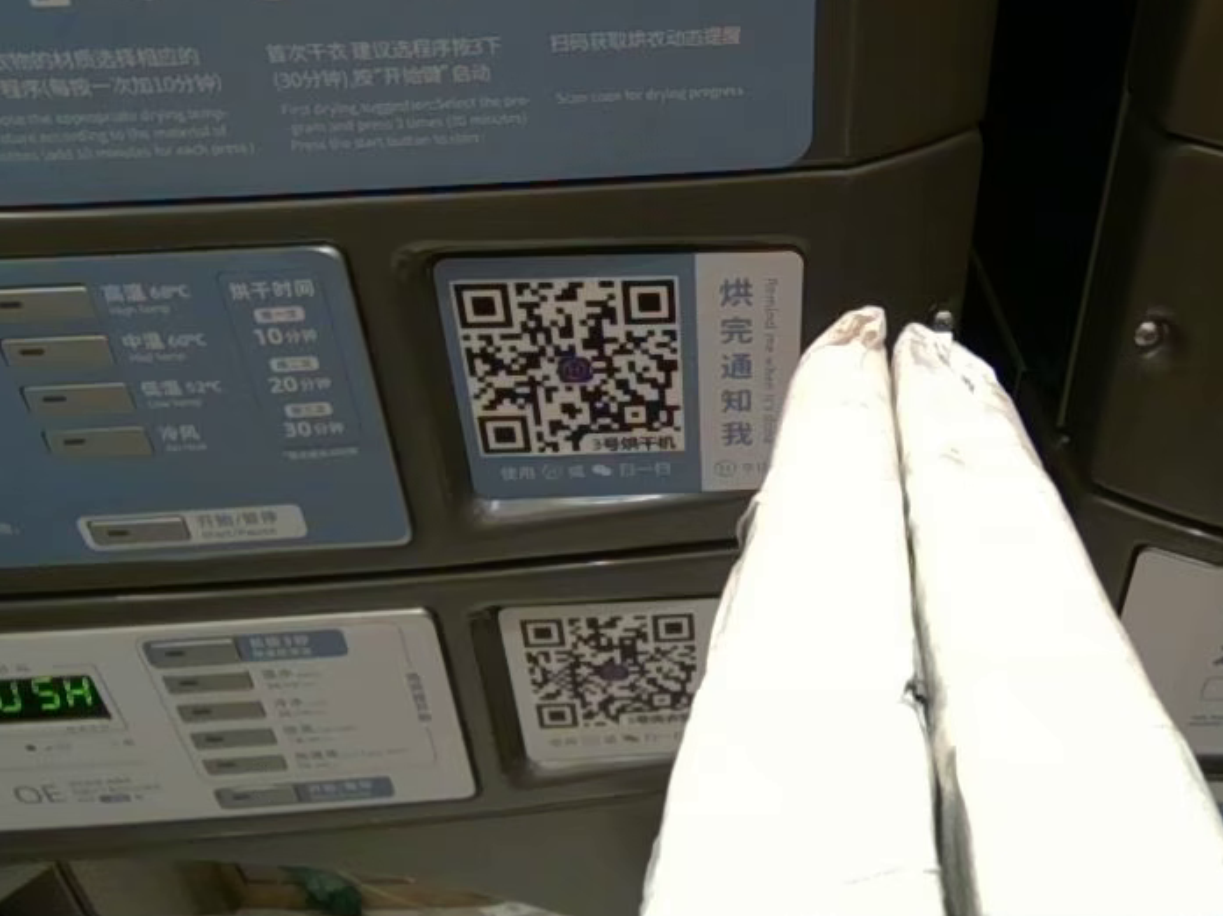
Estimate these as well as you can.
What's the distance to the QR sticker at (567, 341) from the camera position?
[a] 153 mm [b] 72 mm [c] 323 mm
c
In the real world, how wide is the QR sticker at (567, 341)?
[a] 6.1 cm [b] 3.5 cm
a
